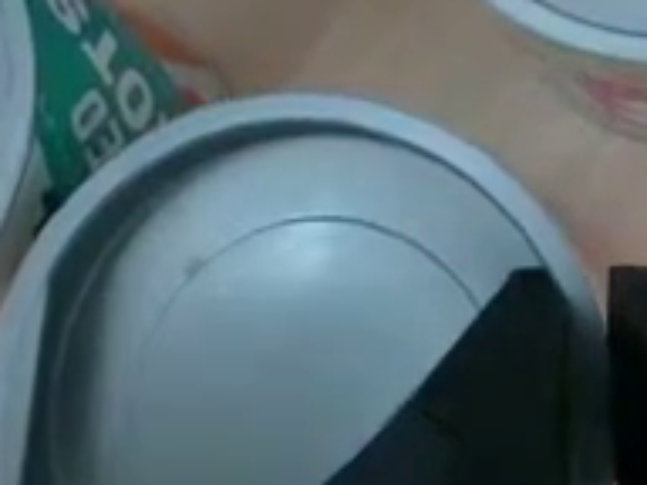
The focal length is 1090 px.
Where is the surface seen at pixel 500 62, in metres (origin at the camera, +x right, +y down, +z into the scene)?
(0.027, -0.027, 0.160)

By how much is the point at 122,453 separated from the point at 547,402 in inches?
2.14

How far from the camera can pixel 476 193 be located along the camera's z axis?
0.349ft

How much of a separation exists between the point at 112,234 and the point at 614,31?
0.055 metres

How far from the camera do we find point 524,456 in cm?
6.8

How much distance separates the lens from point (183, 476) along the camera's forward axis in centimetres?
11.4

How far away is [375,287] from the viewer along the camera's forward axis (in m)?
0.110

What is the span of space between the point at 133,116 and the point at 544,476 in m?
0.086

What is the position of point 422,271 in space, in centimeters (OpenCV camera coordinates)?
(1.0, 0.3, 10.8)

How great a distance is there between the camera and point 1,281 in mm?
126

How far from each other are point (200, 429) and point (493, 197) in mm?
38

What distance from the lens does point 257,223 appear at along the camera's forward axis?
0.113 metres

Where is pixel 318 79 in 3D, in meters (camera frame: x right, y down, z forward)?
(0.000, -0.025, 0.169)

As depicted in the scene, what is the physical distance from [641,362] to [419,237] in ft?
0.097

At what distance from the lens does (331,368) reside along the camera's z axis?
111 mm

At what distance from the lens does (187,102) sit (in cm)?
15.4

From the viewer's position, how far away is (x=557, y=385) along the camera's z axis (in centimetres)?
8.0

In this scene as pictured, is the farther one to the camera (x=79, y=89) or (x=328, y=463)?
(x=79, y=89)

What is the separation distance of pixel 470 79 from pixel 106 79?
0.055 meters
